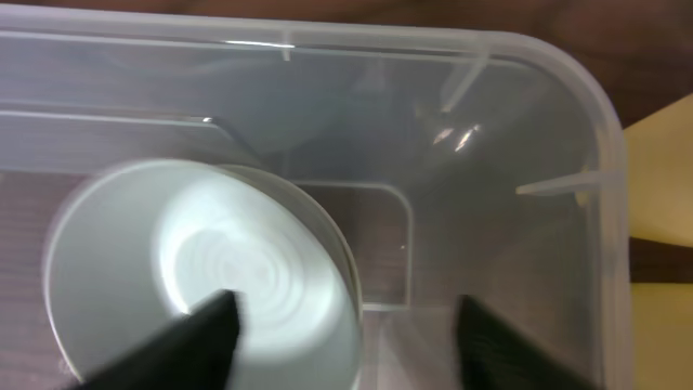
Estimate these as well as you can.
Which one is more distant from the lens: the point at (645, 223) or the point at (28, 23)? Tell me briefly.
The point at (645, 223), I'd say.

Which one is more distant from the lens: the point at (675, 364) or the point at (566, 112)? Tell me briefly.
The point at (675, 364), I'd say.

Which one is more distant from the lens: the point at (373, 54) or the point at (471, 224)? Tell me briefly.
The point at (471, 224), I'd say.

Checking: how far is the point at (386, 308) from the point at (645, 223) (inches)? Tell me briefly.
~5.3 inches

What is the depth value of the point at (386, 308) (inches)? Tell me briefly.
Roughly 7.9 inches.

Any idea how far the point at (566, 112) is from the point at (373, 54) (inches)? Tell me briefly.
Estimated: 1.8 inches.

